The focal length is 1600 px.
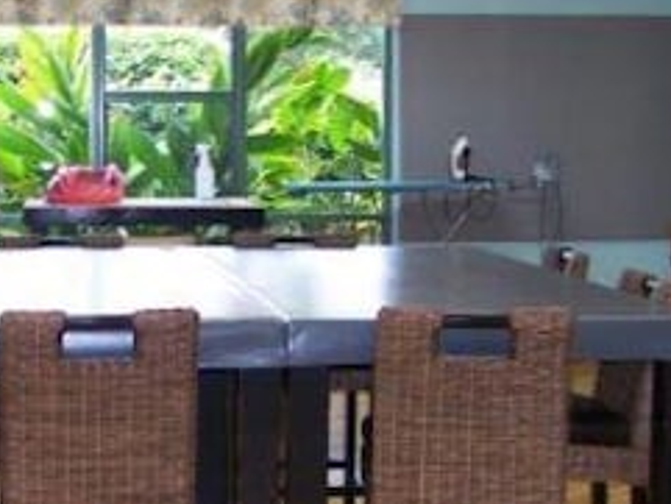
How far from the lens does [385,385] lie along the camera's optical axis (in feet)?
12.4

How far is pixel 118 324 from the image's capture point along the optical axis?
146 inches

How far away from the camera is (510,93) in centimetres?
969

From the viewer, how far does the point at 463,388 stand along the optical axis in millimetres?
3793

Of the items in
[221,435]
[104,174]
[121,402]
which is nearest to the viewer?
[121,402]

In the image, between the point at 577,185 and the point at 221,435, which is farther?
the point at 577,185

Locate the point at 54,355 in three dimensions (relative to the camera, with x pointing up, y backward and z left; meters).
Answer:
(-0.24, -3.65, 0.65)

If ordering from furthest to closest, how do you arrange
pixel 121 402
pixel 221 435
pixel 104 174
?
pixel 104 174 → pixel 221 435 → pixel 121 402

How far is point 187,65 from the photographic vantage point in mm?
9591

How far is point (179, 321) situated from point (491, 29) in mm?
6280

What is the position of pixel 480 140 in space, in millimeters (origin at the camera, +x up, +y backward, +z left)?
(663, -9660, -852)

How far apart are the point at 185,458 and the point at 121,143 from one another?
234 inches

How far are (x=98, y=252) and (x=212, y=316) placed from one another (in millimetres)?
2296

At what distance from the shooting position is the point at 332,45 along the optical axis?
9.71m

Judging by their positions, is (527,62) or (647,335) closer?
(647,335)

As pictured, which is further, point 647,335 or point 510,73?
point 510,73

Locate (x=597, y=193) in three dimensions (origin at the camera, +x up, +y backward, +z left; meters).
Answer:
(0.35, -9.85, -1.56)

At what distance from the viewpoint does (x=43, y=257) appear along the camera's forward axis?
18.9 feet

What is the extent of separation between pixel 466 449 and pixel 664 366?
0.61 metres

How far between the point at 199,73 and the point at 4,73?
1.17m

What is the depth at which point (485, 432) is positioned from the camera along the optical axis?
3.81 metres

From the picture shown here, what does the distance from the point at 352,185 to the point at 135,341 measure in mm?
5653

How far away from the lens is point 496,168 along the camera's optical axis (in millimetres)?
9687
